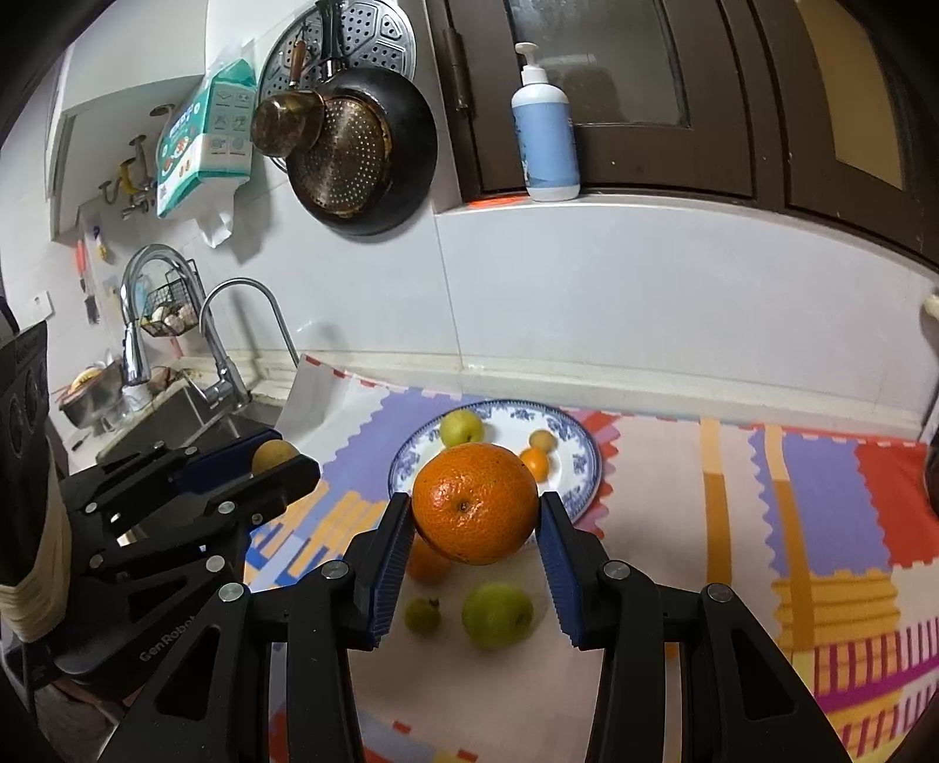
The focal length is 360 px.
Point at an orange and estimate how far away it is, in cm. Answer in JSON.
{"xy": [474, 496], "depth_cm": 10.3}
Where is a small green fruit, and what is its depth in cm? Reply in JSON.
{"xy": [497, 610], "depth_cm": 20.5}
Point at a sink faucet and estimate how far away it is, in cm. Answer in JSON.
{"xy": [229, 385], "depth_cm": 60.6}
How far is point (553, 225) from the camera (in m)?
0.331
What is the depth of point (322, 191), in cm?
35.4
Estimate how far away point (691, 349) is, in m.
0.343
